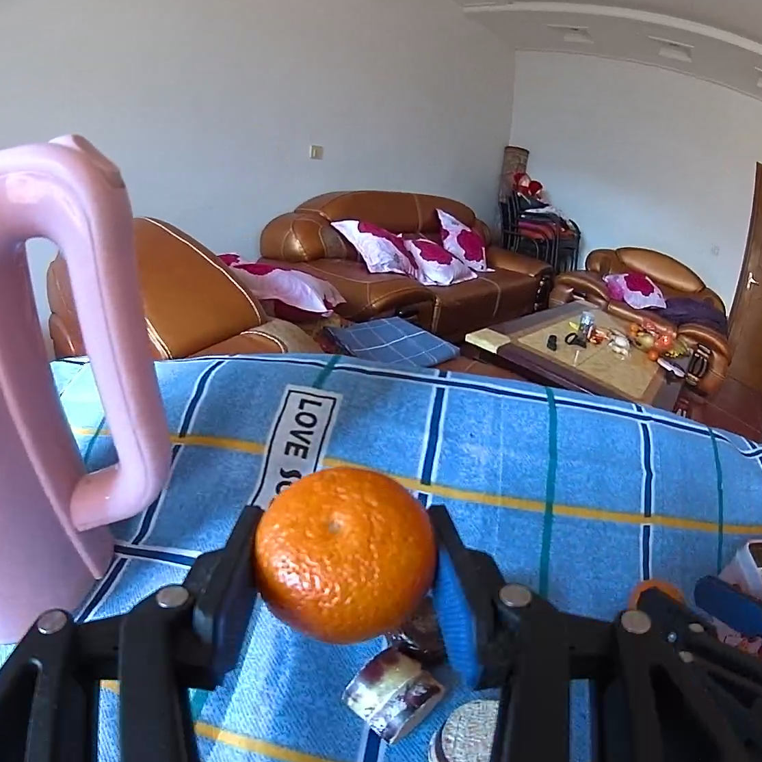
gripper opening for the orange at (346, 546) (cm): 4.3
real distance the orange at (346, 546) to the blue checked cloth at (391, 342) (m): 1.265
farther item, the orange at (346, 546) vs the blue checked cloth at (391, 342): blue checked cloth
